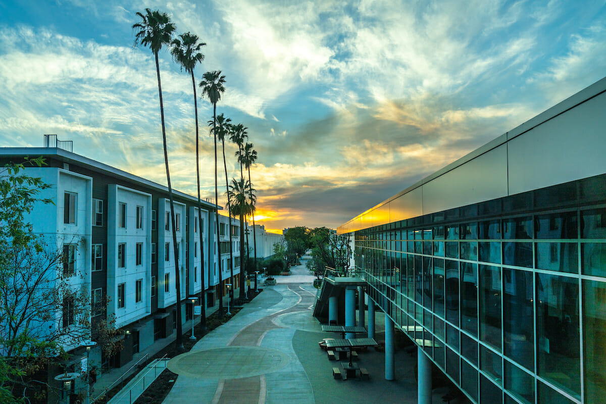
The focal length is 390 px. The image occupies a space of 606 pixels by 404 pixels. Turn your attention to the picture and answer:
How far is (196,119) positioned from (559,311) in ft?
113

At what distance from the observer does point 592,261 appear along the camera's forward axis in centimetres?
592

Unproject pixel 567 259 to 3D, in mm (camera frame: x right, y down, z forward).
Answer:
(4426, 958, 6496)

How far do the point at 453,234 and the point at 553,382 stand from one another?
5546 millimetres

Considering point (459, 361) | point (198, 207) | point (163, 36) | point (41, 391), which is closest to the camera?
point (459, 361)

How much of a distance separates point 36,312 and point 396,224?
16.6 m

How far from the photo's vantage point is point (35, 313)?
1554 cm

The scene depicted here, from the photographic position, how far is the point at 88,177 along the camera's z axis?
22391 millimetres

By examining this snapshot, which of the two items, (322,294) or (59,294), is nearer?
(59,294)

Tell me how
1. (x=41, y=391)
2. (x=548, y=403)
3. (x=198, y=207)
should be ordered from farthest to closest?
(x=198, y=207), (x=41, y=391), (x=548, y=403)

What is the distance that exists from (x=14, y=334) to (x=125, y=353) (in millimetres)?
15649

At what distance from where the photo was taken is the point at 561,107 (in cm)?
605

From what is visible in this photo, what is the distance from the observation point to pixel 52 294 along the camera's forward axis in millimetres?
16766

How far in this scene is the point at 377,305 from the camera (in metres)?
25.6

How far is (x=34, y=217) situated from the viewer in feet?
63.2

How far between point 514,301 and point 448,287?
4164mm

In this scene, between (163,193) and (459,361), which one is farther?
(163,193)

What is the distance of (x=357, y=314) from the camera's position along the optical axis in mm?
44281

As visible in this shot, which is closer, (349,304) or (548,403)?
(548,403)

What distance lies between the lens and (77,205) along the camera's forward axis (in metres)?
21.7

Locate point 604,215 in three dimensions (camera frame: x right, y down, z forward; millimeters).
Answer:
(4360, 193, 5617)

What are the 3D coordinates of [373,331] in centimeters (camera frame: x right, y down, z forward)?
(546, 1003, 3011)

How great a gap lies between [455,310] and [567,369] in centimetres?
527
